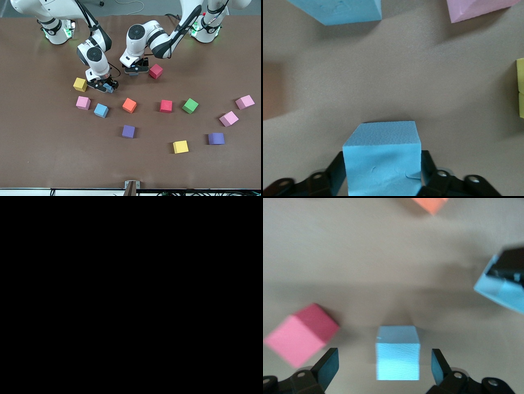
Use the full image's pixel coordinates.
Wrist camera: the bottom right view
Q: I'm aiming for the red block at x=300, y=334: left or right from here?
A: left
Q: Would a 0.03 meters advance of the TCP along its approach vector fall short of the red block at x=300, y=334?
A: yes
